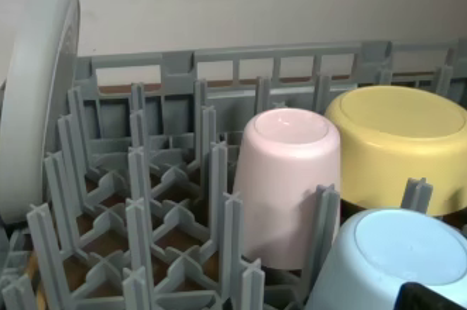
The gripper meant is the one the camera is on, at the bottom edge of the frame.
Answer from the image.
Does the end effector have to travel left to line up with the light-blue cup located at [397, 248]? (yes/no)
No
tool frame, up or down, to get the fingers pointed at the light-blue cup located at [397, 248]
Down
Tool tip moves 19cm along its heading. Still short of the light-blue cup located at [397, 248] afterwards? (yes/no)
No
